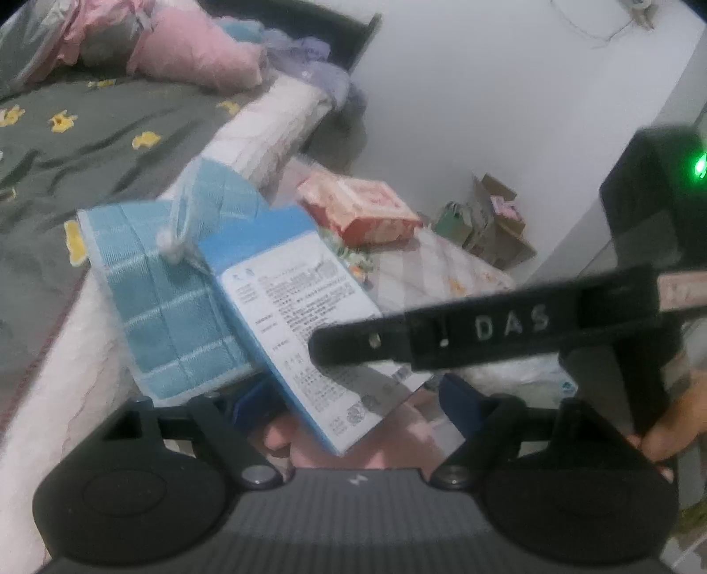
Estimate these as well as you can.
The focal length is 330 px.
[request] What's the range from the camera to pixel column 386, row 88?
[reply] 154.2 cm
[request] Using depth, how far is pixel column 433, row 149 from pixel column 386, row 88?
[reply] 45.9 cm
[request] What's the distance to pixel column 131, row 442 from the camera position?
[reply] 6.1 cm
